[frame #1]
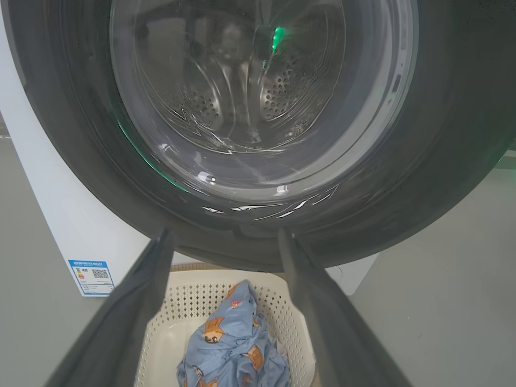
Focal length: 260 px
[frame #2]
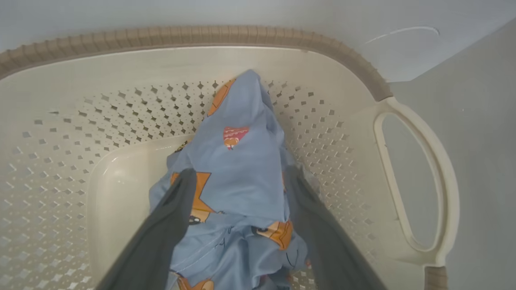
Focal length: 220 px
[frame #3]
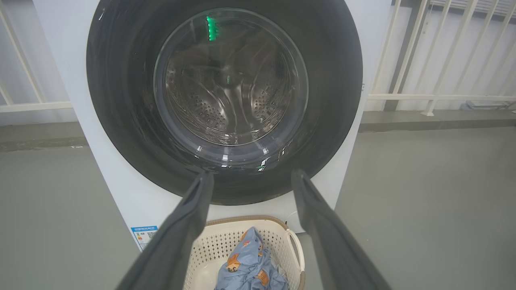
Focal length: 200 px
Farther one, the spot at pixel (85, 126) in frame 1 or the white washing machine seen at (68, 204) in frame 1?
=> white washing machine seen at (68, 204) in frame 1
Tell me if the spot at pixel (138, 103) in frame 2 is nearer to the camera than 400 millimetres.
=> yep
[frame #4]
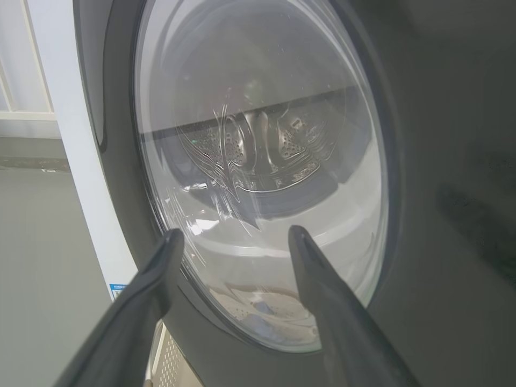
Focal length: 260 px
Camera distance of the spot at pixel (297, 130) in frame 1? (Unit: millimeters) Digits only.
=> 376
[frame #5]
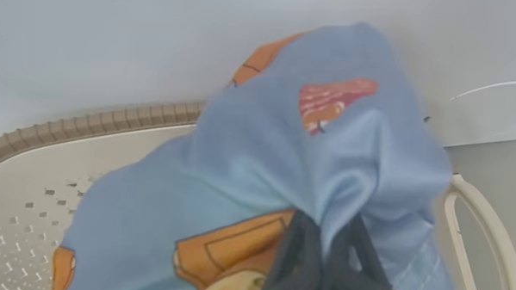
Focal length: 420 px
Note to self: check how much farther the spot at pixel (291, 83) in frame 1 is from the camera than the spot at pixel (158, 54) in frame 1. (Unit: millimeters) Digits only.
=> 50
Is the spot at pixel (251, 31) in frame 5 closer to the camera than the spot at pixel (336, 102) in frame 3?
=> yep
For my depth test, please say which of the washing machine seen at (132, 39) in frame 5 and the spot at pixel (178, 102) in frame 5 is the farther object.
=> spot at pixel (178, 102) in frame 5
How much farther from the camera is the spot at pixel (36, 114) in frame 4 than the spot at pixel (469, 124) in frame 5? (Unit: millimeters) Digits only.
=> 725
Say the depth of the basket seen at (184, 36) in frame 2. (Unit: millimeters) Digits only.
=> 128
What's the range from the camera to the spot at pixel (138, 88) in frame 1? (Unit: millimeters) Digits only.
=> 300
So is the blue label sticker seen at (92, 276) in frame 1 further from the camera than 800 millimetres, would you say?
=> nope
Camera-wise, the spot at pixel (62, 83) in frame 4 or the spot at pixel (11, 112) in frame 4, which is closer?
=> spot at pixel (62, 83) in frame 4
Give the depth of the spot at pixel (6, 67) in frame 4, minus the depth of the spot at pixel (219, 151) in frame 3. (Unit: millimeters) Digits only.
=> 481
